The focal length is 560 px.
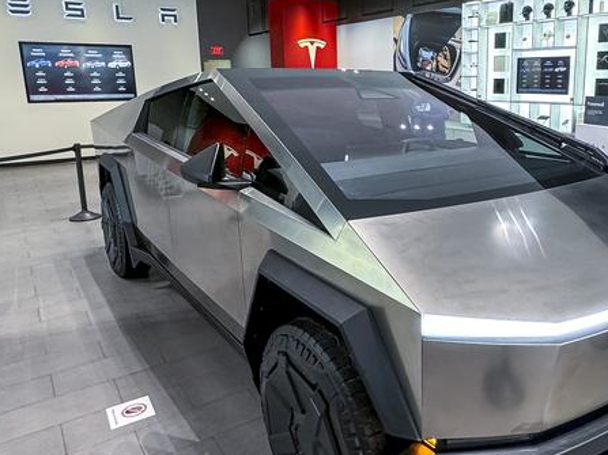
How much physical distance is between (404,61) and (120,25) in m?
5.06

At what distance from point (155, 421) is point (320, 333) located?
3.50 ft

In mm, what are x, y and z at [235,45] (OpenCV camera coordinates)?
(-1386, -3753, 11944)

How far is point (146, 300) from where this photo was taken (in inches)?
130

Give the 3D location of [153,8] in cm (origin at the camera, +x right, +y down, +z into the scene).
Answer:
(-270, -394, 1057)

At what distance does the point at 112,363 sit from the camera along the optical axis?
259cm

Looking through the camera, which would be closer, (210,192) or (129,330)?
(210,192)

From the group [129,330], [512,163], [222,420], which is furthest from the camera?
[129,330]

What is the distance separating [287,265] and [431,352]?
21.3 inches

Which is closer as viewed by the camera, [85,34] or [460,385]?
[460,385]

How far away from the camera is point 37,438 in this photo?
6.68 feet

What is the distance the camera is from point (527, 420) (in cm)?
104

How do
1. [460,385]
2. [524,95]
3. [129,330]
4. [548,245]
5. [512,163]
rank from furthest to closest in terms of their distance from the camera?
[524,95] > [129,330] > [512,163] > [548,245] > [460,385]

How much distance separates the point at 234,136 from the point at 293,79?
12.1 inches

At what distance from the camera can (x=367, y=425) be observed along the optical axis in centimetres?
118

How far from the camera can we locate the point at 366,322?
1.15 m

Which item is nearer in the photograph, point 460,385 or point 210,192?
point 460,385

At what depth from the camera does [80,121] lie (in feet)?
33.6

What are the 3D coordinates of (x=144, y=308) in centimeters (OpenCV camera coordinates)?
(-89, 46, 319)

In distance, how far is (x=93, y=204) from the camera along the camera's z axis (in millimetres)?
6396

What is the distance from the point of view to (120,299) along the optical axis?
3.36 meters

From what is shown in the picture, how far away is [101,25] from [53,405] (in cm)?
926

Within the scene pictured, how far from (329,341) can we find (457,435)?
37 cm
